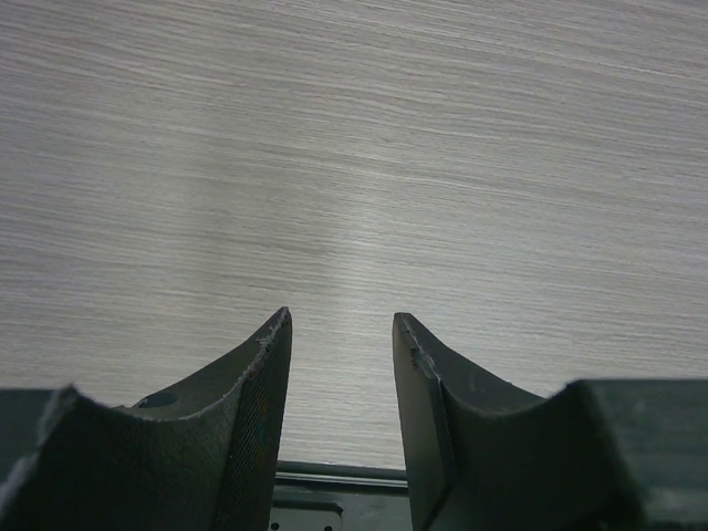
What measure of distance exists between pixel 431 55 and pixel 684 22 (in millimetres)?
198

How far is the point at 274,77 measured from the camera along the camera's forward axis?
300 millimetres

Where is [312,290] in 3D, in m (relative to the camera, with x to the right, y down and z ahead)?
(-0.031, 0.016, 0.316)

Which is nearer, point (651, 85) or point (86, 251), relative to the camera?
point (86, 251)

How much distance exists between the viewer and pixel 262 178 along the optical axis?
305 millimetres

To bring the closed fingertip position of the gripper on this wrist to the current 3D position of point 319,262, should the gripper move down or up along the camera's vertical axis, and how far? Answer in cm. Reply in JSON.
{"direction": "up", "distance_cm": 2.2}

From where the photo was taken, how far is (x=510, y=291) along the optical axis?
332 mm

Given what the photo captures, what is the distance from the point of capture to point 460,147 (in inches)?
12.49

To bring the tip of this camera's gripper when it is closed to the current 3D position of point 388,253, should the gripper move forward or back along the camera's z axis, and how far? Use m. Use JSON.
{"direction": "forward", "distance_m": 0.170}

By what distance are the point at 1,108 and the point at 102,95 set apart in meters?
0.064

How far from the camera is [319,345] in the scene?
1.052 feet

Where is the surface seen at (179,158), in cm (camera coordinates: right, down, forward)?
(-12.1, -7.5, 29.8)

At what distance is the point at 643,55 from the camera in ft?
1.066

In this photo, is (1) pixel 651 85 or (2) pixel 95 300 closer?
(2) pixel 95 300

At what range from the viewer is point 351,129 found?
1.011 feet

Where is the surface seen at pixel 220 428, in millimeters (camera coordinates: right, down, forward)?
(-20, 24, 64)

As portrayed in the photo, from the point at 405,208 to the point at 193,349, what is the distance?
184mm

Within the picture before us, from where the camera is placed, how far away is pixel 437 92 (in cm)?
31.2

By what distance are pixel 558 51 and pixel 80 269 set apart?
37.7cm

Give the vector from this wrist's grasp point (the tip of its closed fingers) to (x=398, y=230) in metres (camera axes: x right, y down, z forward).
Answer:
(0.035, -0.045, 0.169)

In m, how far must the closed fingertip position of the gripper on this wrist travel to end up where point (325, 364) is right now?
0.182

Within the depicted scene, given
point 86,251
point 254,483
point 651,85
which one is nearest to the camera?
point 254,483

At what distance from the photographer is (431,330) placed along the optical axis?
12.93 inches

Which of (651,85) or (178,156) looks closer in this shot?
(178,156)

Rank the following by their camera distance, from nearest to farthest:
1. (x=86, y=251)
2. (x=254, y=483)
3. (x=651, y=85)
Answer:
(x=254, y=483) → (x=86, y=251) → (x=651, y=85)

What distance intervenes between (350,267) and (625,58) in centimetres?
26.1

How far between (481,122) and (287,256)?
0.566 feet
